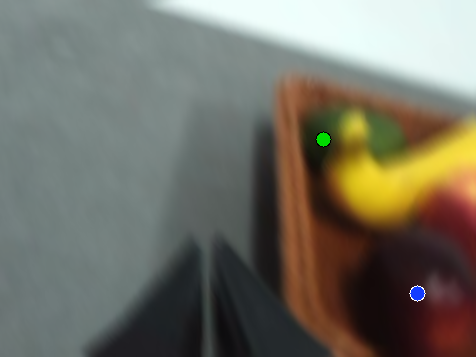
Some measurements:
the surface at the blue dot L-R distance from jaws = 0.099 metres to the right.
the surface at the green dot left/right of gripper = Right.
